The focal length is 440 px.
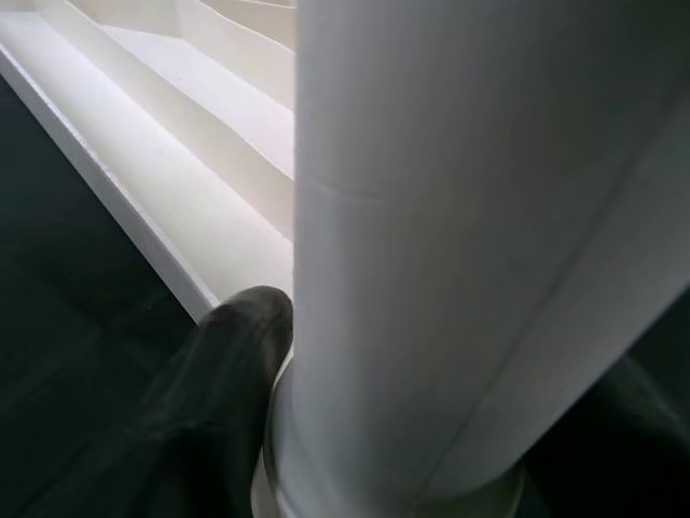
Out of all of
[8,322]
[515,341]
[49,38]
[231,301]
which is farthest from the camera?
[49,38]

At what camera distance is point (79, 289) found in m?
0.166

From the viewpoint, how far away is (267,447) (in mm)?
70

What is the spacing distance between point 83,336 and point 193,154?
10.9cm

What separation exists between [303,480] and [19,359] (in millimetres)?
129

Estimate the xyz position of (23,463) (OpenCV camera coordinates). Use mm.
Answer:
(-92, 60, 124)

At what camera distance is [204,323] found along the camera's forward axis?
74 millimetres

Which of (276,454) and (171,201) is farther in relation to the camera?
(171,201)

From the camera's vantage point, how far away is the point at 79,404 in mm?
139

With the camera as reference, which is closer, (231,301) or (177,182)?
(231,301)

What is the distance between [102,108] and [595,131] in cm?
26.6

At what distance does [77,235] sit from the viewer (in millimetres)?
183

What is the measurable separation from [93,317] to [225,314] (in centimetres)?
11.2

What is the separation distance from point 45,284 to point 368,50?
171 millimetres

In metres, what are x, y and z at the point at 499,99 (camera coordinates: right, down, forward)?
(0.015, -0.015, 0.042)

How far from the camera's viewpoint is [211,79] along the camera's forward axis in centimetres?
28.6

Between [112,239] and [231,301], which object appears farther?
[112,239]

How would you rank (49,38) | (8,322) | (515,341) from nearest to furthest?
(515,341), (8,322), (49,38)

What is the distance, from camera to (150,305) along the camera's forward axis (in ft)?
0.536

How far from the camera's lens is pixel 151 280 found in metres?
0.170

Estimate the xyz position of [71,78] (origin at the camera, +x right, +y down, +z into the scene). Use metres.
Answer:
(-0.161, -0.103, 0.256)

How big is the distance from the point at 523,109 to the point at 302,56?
2.7 centimetres

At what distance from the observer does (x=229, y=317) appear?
0.073 m
